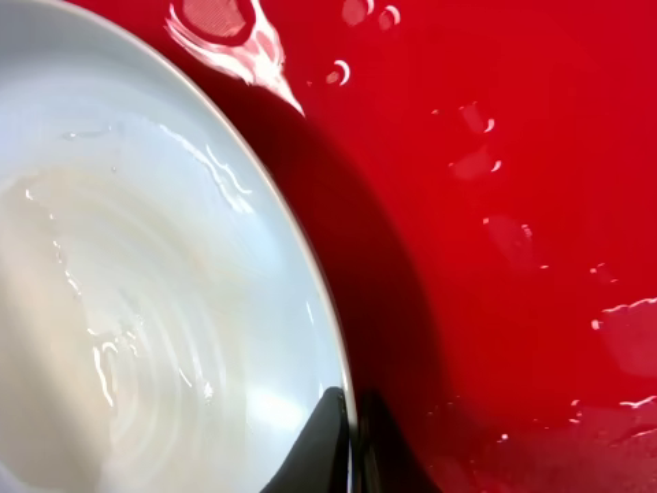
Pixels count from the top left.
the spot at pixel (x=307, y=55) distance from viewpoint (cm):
9.3
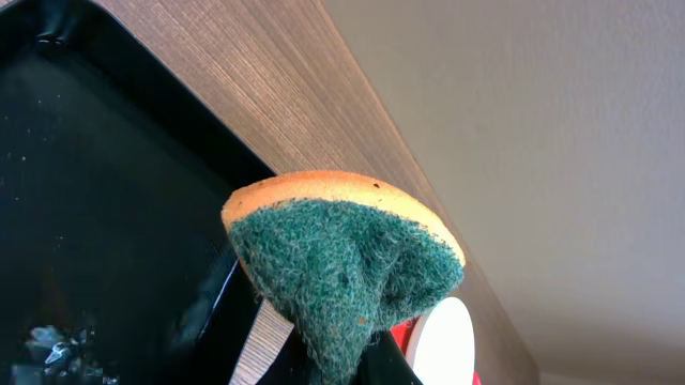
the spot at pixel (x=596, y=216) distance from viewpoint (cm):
51.0
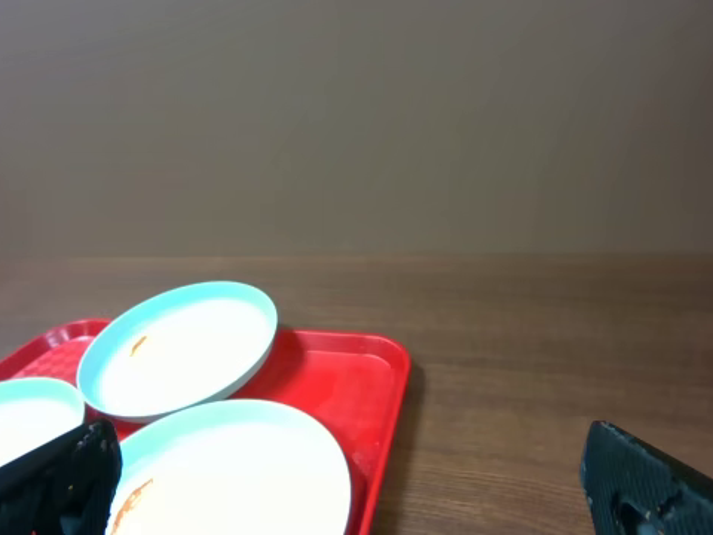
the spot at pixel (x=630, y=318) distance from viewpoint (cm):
43.3
